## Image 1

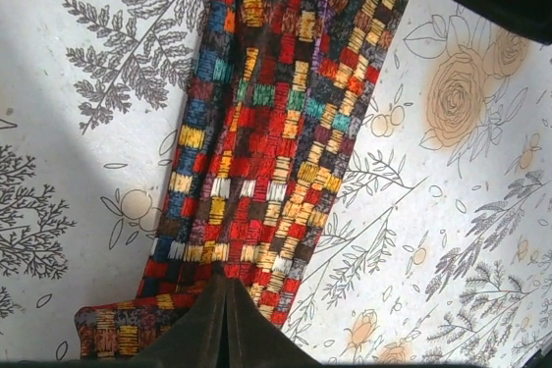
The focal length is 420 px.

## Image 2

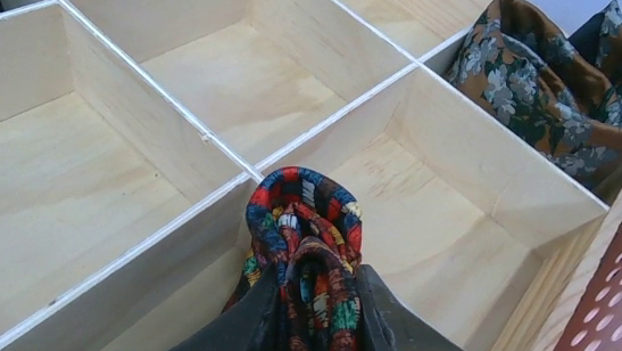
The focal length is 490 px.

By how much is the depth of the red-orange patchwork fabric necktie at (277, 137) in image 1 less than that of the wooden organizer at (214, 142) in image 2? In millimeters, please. 27 mm
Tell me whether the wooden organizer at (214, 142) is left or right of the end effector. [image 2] left
